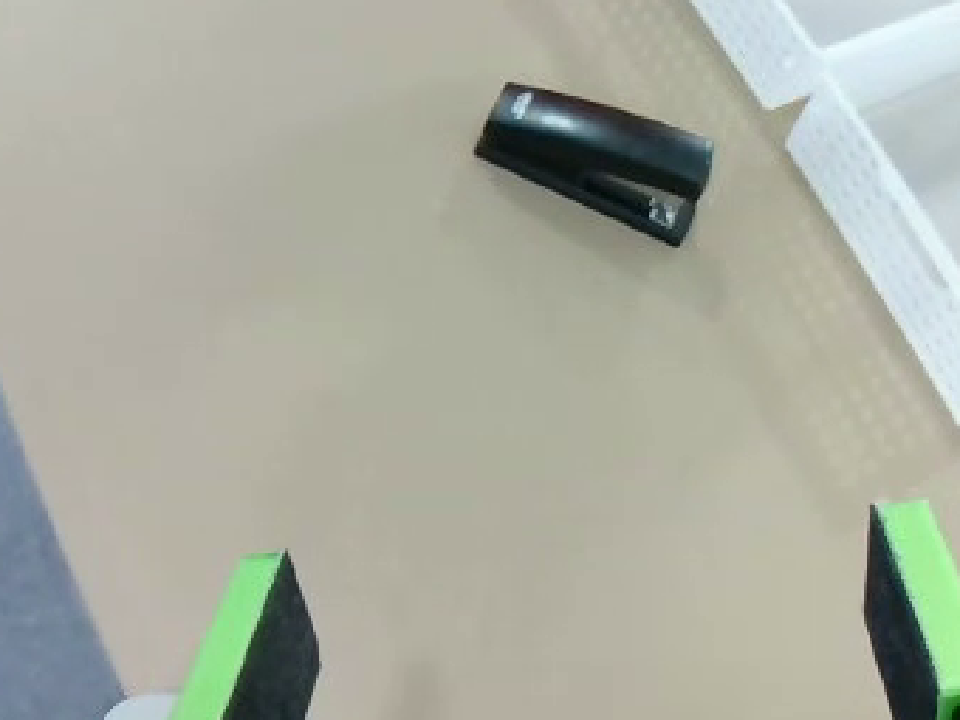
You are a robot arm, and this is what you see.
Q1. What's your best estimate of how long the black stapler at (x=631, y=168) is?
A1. close to 11 cm

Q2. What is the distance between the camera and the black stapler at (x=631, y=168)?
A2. 50 cm.

